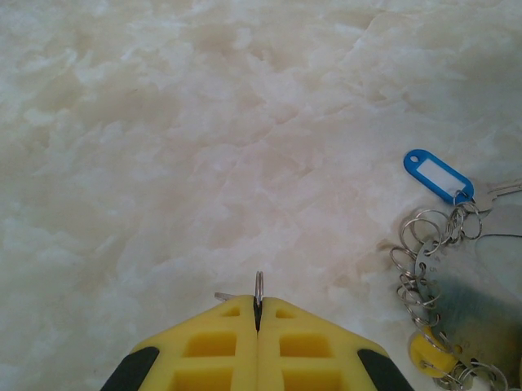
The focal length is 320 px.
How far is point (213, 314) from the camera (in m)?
0.079
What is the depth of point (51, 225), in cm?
20.9
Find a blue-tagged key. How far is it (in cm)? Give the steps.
Pixel: (450, 185)
Endpoints: (406, 155), (470, 200)
Size in pixels = √((470 - 406)² + (200 - 155)²) = 78 px
Actual size ≈ 4.9 cm
Depth = focal length · actual size / size in pixels = 320 · 4.9 / 78 = 20.1 cm
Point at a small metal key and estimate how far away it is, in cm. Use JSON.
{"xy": [486, 193], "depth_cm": 21.1}
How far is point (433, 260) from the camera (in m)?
0.195
